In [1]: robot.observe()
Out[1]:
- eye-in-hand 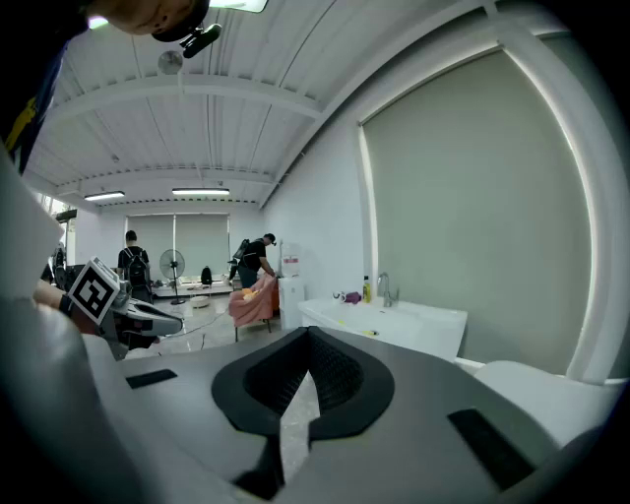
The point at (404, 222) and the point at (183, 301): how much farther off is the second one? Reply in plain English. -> The point at (183, 301) is farther by 76.9 inches.
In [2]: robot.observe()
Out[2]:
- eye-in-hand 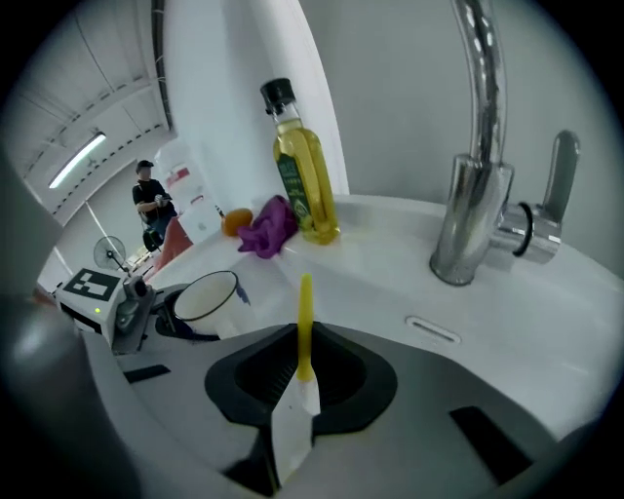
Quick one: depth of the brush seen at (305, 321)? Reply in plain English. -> Close to 4.0 inches.
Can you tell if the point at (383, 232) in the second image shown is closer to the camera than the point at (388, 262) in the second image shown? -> No
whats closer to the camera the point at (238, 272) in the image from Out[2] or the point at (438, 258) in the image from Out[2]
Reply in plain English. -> Looks like the point at (438, 258) in the image from Out[2].
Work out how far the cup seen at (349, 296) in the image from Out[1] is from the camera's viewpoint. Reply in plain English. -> Roughly 46.9 inches.
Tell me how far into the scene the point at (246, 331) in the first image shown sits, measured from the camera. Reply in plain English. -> Depth: 77.7 inches.
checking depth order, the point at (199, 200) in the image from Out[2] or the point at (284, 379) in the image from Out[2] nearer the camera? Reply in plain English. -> the point at (284, 379) in the image from Out[2]
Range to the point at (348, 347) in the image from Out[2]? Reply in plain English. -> Approximately 2.7 inches.
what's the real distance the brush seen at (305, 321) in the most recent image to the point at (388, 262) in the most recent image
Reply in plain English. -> Close to 4.3 inches.
